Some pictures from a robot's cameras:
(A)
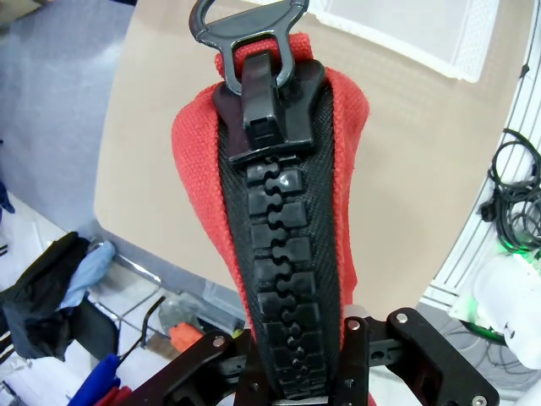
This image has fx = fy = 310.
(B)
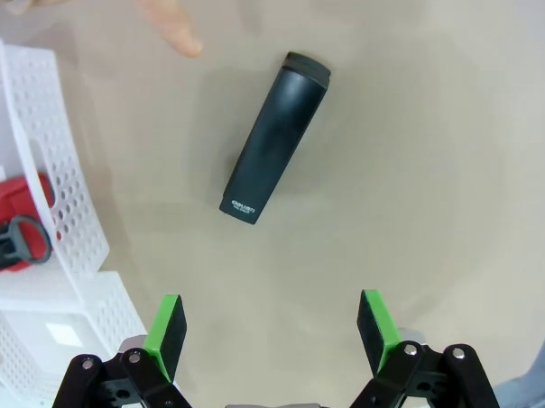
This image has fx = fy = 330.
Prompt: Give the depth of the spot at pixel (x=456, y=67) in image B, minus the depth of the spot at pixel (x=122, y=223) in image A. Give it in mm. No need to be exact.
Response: -315

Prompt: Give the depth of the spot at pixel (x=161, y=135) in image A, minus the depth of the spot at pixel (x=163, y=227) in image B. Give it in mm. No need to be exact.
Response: 181

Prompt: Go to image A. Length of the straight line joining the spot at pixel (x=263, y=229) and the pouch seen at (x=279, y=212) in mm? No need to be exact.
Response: 5

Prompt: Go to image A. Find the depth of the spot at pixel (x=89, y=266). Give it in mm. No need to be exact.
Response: 1531

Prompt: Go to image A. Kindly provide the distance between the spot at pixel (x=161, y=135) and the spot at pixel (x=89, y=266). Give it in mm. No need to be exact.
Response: 1462

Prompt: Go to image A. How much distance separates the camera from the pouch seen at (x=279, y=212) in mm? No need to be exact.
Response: 70

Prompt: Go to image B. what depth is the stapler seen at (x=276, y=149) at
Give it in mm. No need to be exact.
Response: 188

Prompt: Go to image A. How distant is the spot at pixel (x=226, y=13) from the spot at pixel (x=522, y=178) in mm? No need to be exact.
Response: 619

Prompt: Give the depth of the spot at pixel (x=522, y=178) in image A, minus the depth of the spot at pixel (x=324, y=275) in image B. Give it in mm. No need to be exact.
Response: 189

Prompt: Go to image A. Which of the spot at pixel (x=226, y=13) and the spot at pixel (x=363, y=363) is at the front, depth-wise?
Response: spot at pixel (x=363, y=363)

